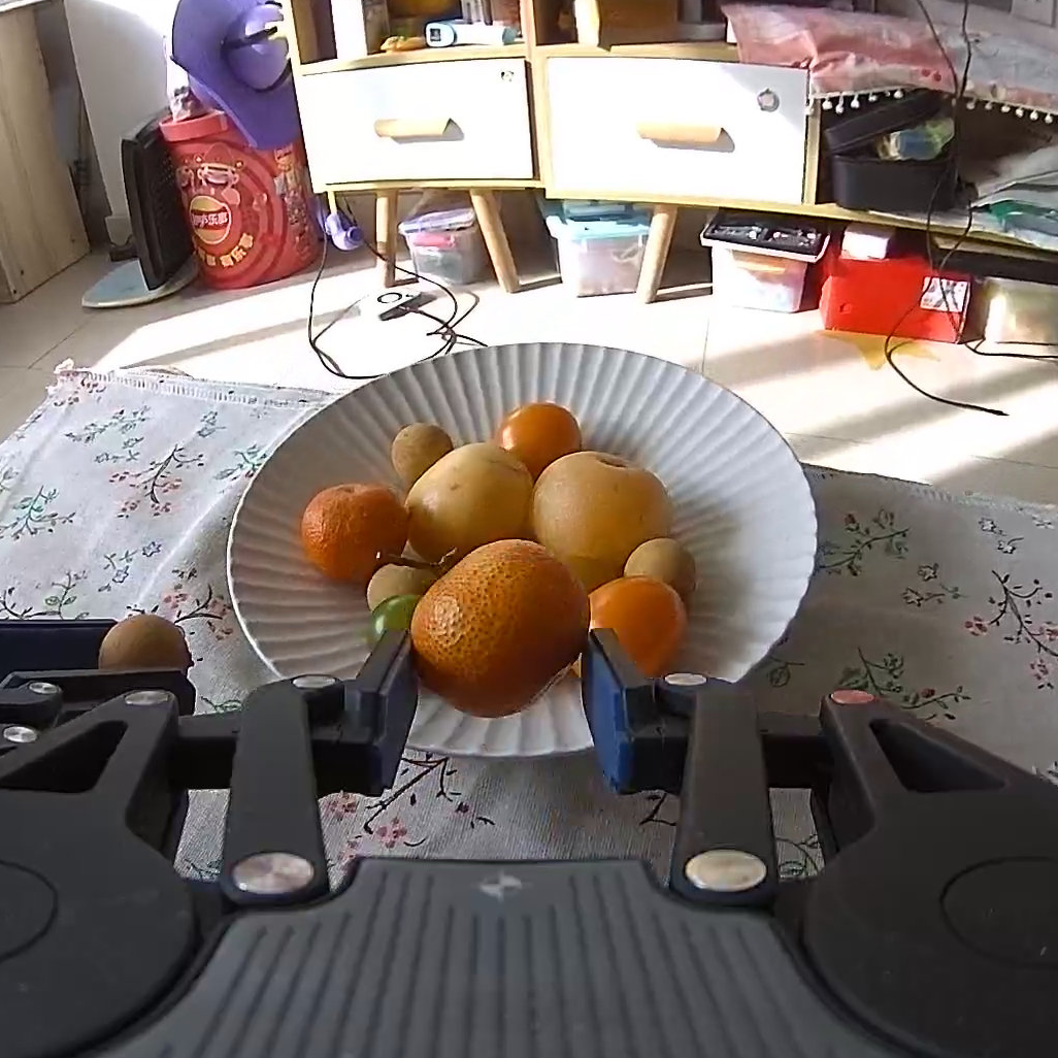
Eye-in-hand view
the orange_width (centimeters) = 3.3
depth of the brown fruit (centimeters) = 18.1
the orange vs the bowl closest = orange
